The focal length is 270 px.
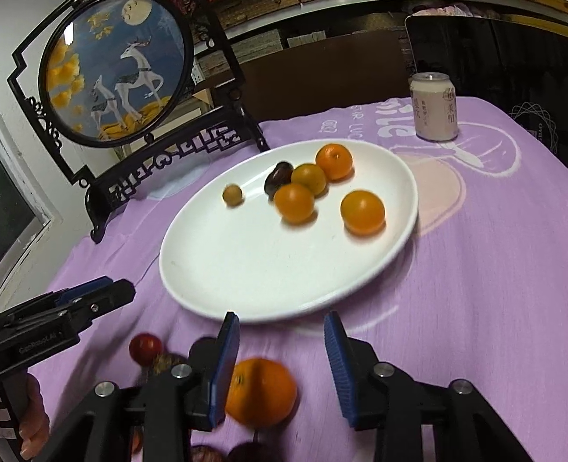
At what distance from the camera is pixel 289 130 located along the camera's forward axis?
0.491 m

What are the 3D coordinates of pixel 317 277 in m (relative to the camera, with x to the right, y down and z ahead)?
(0.026, 0.036, 0.207)

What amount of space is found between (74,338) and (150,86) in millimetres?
425

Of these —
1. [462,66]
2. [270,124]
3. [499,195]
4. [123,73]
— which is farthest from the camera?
[462,66]

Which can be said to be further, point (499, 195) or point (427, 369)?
point (499, 195)

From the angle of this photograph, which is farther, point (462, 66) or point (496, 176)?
point (462, 66)

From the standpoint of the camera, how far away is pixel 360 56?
84.0 cm

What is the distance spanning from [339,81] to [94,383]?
1123 millimetres

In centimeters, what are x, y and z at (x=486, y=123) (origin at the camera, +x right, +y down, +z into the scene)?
(30.8, -17.2, 30.6)

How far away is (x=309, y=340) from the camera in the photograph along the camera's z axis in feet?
0.569

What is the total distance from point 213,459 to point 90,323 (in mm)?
120

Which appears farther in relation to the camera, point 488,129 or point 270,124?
point 270,124

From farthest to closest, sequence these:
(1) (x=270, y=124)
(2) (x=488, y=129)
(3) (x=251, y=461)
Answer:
(1) (x=270, y=124) > (2) (x=488, y=129) > (3) (x=251, y=461)

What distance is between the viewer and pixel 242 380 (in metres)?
0.133

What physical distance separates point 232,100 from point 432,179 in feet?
1.167

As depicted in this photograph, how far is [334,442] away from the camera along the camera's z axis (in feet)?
0.378

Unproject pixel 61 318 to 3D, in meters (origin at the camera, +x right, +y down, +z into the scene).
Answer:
(-0.132, 0.048, 0.113)

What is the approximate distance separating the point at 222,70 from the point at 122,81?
2.704ft

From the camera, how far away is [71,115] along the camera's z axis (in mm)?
354

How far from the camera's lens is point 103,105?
0.370m

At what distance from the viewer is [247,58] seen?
99.3cm

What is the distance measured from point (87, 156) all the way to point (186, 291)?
1.428 metres

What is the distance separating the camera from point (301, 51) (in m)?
0.897
